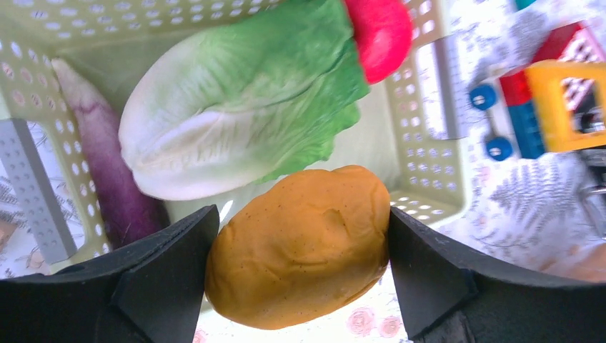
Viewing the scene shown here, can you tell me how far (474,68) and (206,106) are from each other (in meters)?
0.308

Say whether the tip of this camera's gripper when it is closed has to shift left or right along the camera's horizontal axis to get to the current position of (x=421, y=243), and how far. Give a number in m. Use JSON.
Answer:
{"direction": "right", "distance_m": 0.040}

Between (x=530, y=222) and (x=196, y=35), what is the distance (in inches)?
17.55

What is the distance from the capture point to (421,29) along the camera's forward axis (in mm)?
243

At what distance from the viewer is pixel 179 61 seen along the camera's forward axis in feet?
0.574

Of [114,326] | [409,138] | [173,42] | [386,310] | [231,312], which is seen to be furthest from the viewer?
[386,310]

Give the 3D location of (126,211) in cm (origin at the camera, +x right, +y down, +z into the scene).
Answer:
(-12.5, 2.6, 21.4)

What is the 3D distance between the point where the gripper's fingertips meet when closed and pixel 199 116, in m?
0.081

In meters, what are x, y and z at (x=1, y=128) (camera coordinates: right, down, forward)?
(-0.159, -0.024, 0.160)

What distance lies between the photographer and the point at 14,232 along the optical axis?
0.749ft

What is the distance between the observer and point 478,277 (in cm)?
6.9

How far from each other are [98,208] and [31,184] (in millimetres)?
52

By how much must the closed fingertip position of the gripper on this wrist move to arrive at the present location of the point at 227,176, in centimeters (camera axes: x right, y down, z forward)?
(-4.7, -1.7, 4.7)

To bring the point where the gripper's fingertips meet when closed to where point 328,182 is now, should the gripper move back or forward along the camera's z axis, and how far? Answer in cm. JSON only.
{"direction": "back", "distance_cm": 2.4}

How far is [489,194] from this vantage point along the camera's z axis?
0.370m

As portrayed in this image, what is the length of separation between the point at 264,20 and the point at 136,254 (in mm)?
144

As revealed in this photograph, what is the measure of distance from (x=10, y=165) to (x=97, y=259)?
13.2 cm

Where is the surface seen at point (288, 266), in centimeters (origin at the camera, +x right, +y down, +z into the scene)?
(-0.6, 3.3, 11.1)

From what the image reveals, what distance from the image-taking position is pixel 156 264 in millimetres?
86

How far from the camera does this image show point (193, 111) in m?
0.172

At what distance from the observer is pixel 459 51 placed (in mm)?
333

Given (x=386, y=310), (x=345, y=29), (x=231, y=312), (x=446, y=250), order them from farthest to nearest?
(x=386, y=310) > (x=345, y=29) > (x=231, y=312) > (x=446, y=250)

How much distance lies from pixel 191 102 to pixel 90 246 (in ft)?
0.390

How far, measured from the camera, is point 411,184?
0.308 meters

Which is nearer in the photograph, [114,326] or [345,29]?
[114,326]

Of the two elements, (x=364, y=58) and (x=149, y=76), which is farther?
(x=364, y=58)
